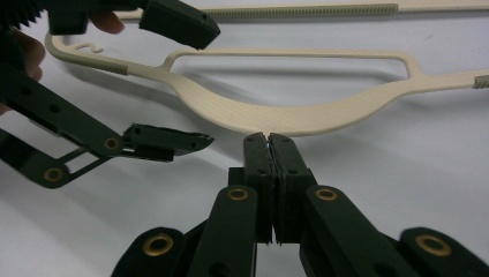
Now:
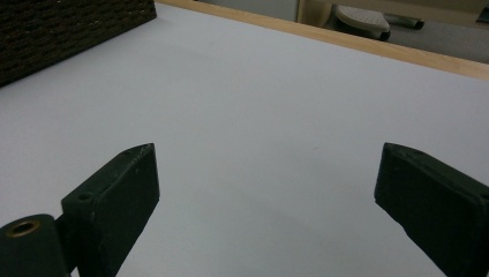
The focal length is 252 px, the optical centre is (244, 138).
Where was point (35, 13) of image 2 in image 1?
out of view
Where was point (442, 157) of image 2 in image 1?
out of view
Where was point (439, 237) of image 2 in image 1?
on the gripper
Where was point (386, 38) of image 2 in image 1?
out of view
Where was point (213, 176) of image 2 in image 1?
[289, 96]
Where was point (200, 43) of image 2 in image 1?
out of view
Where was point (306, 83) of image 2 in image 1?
out of view
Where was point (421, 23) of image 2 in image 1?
out of view
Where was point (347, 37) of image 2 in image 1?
out of view
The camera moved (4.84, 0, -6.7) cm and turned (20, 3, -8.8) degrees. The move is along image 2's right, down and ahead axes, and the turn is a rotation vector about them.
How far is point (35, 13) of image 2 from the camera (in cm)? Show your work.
Same point in image 1: out of view, so can't triangulate
Depth by eye ≈ 33.8 cm
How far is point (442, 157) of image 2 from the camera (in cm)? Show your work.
Same point in image 1: out of view, so can't triangulate
Depth by eye ≈ 23.6 cm
